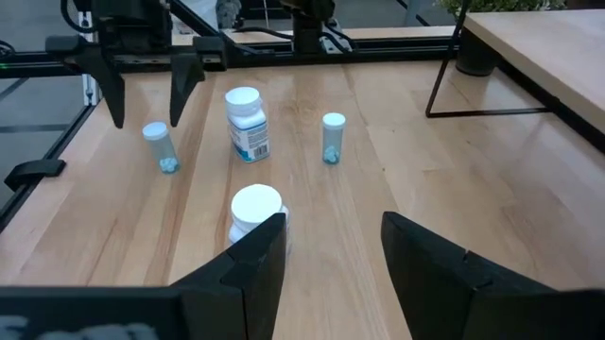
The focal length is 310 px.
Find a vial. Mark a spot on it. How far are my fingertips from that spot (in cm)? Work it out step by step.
Where the fingertips would meet: pixel (334, 224), depth ≈ 10.9 cm
Vial: pixel (156, 135), depth ≈ 33.9 cm
Ahead = object depth − fingertip depth = 33.9 − 10.9 = 23.0 cm
Right of the fingertips ≈ -17.5 cm
Down from the fingertips ≈ -5.9 cm
Distance = √(ahead² + right² + down²) = √(23.0² + (-17.5)² + (-5.9)²) = 29.5 cm
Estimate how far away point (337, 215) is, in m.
0.331
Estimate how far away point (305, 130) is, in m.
0.441
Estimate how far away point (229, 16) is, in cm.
263.3
